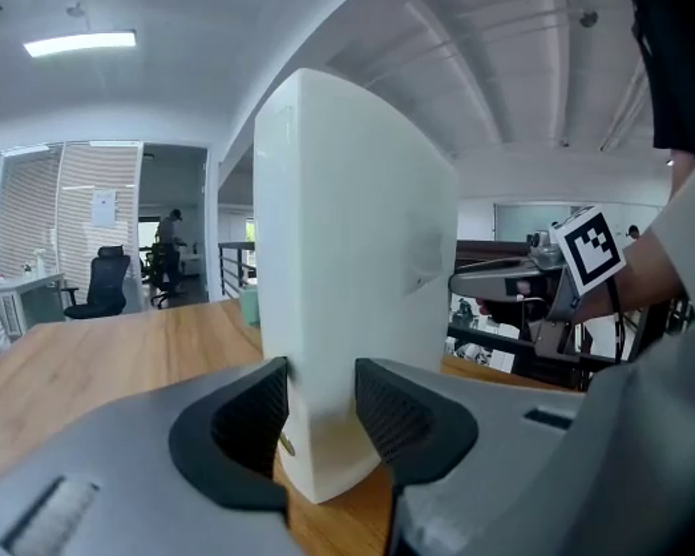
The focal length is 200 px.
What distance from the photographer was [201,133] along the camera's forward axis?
1857 millimetres

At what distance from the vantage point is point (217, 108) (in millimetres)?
1905

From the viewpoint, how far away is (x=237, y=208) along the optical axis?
4.755 metres

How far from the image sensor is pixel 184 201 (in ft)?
12.094

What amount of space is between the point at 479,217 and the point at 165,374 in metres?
7.354

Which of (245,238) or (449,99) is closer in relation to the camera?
(449,99)

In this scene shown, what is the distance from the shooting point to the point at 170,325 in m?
0.435

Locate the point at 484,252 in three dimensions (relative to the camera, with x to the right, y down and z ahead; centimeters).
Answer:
(32.5, -5.7, 43.1)

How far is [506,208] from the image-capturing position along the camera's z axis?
18.273 feet

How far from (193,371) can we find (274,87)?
168.6cm

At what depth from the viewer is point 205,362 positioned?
0.321 m

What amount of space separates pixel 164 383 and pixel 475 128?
19.131 ft

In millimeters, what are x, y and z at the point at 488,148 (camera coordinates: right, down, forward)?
(4065, -3530, 4434)

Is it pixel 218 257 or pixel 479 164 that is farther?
pixel 479 164

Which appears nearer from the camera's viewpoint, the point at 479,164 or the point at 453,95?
the point at 453,95

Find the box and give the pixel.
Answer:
(355, 285)

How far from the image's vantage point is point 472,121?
3284mm

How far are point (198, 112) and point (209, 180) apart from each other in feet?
3.398
